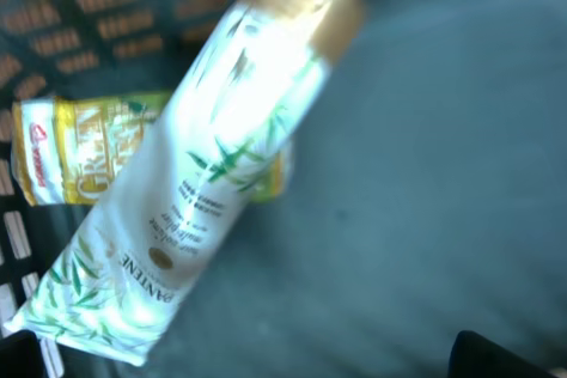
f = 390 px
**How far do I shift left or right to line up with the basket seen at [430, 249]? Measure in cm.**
Close to 11.3 centimeters to the right.

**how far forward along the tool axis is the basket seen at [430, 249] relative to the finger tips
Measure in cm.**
Still 12.6 centimeters.

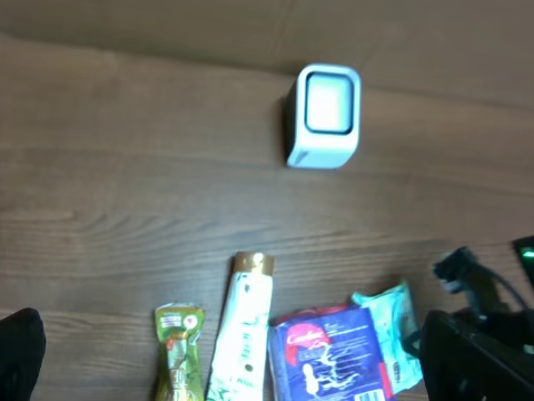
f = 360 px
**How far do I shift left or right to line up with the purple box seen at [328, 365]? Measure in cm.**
Close to 11.2 centimeters to the right.

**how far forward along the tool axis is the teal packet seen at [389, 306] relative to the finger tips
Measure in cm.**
Still 28.9 centimeters.

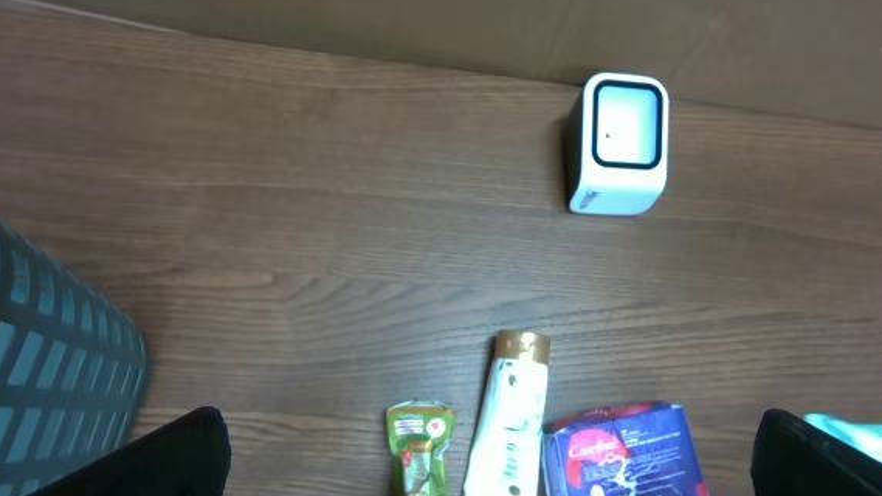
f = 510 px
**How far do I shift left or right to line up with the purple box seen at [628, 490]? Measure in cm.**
Close to 11.4 centimeters to the right.

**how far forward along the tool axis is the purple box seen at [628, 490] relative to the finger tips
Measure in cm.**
Still 20.5 centimeters.

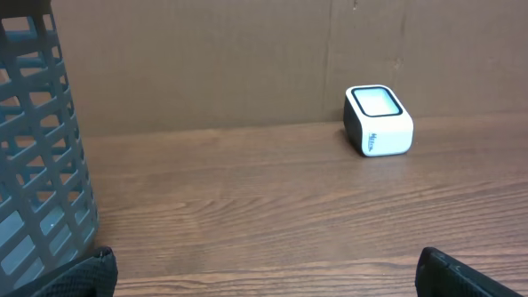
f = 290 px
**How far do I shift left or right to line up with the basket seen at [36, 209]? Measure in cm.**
Close to 17.2 centimeters to the left.

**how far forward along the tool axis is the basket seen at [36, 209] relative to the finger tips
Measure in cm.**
Still 10.8 centimeters.

